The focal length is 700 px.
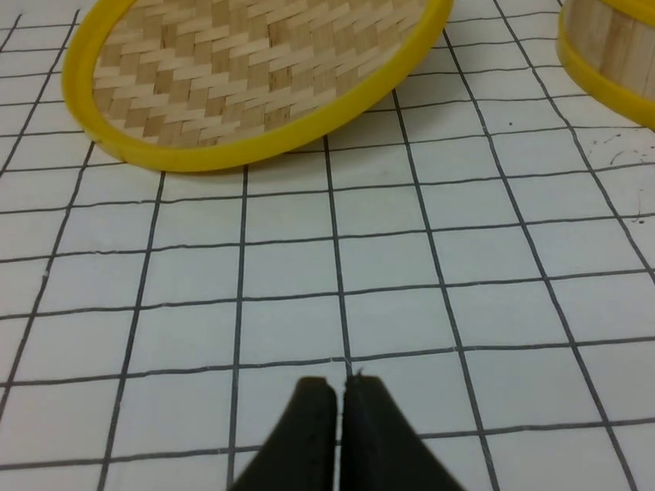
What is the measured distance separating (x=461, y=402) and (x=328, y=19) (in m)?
0.235

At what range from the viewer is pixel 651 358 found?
0.974 feet

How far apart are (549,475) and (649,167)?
8.42 inches

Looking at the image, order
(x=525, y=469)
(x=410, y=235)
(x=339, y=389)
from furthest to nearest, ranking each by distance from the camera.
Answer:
(x=410, y=235), (x=525, y=469), (x=339, y=389)

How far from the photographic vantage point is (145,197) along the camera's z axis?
37.5cm

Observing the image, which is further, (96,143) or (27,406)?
(96,143)

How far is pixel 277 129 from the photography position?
0.359 m

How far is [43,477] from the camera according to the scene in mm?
253

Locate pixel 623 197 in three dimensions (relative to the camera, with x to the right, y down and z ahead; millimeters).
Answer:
(157, -25, 376)

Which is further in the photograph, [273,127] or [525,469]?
[273,127]

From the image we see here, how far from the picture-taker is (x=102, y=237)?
35.1 centimetres

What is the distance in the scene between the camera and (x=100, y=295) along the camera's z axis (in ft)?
1.053

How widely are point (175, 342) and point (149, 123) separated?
150 millimetres

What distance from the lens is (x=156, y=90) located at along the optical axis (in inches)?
16.04

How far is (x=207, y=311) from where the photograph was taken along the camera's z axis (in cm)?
31.4

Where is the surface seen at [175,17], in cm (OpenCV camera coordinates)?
(-9.3, -14.0, 43.3)

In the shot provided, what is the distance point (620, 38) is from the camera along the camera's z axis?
1.339 feet

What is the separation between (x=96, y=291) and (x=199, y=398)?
0.080m

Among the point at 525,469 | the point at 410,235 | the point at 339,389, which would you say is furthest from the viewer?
the point at 410,235

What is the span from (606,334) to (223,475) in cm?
17.3

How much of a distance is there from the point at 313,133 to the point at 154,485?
188 mm

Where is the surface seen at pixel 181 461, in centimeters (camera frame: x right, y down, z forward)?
(-5.4, 8.0, 25.8)
